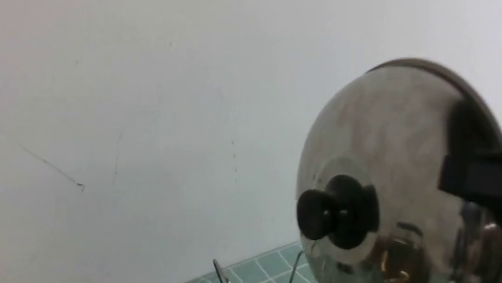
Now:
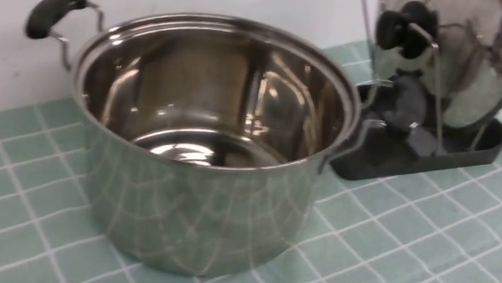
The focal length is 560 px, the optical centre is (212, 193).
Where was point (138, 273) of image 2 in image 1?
out of view
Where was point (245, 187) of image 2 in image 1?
out of view
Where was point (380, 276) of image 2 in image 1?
out of view
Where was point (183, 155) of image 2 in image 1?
out of view
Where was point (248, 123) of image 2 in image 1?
out of view
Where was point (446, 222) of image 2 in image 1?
out of view
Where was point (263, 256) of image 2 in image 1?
out of view
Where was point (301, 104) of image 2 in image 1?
out of view
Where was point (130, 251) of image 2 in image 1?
out of view
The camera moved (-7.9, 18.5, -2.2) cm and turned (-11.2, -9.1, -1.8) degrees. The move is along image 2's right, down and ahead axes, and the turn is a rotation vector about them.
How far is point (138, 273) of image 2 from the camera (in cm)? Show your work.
Same point in image 1: out of view, so can't triangulate
Depth ≈ 45.4 cm
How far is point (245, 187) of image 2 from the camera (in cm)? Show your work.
Same point in image 1: out of view, so can't triangulate
Depth ≈ 38.9 cm
